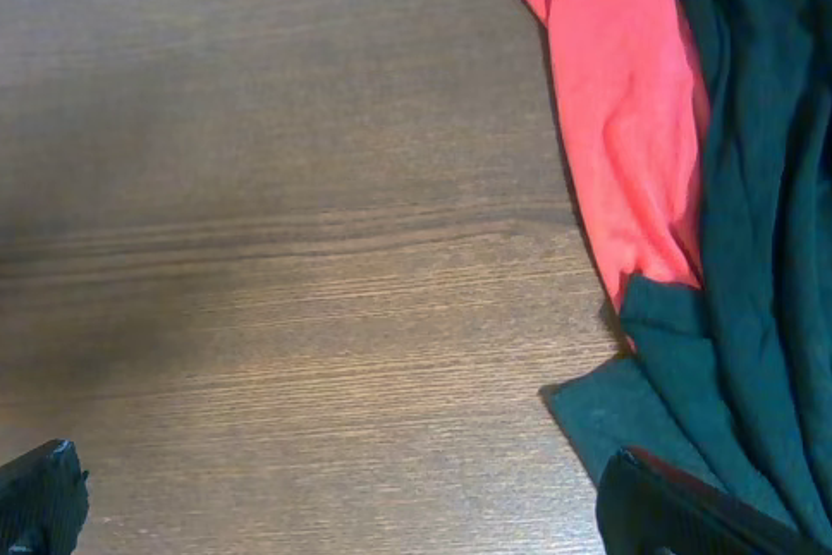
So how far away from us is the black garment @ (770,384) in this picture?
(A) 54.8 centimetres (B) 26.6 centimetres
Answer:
(B) 26.6 centimetres
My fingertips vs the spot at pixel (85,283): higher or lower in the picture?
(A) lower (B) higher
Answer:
(A) lower
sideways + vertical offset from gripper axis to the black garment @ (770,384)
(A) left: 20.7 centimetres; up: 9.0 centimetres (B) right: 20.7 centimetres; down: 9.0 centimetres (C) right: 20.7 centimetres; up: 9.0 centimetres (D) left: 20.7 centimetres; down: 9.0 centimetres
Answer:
(B) right: 20.7 centimetres; down: 9.0 centimetres
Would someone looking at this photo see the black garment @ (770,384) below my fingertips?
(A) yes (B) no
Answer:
(B) no
